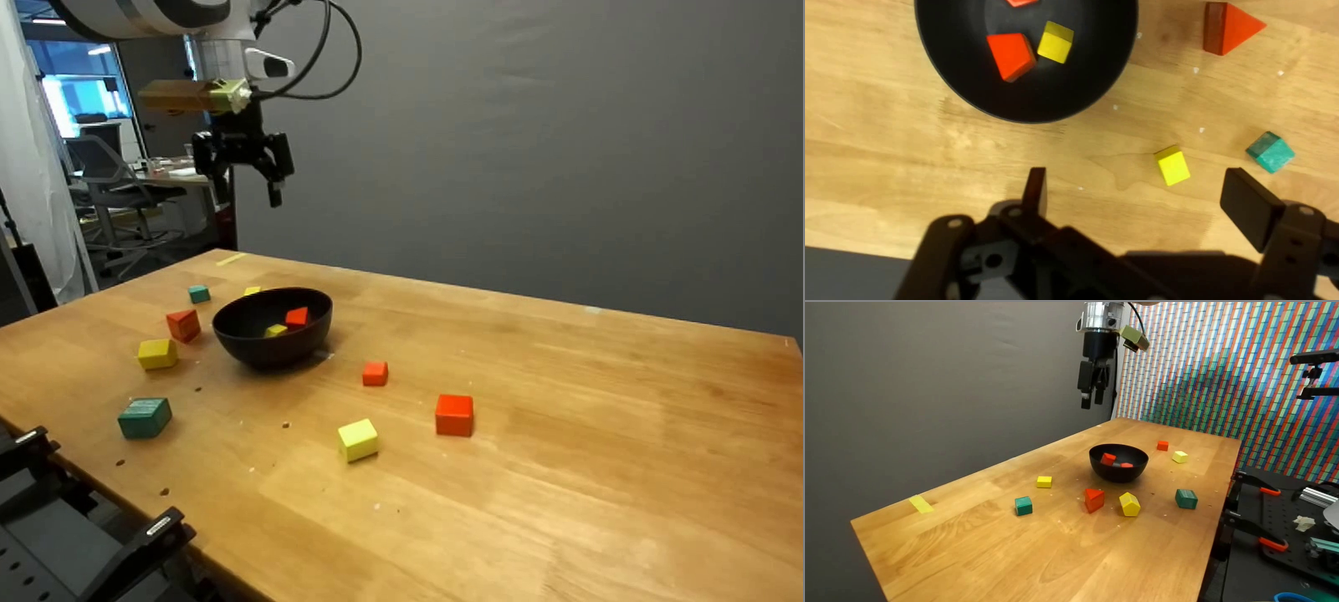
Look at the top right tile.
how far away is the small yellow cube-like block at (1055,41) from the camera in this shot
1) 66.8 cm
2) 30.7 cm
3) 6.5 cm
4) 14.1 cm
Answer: 2
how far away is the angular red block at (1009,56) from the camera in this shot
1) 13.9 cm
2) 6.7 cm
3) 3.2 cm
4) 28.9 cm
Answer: 4
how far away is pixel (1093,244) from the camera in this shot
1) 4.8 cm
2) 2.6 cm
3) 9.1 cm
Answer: 3
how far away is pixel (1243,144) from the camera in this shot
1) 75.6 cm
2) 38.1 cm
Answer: 2
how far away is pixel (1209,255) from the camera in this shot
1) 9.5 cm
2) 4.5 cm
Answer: 1
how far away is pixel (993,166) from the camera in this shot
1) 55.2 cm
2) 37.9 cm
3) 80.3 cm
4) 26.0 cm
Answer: 2
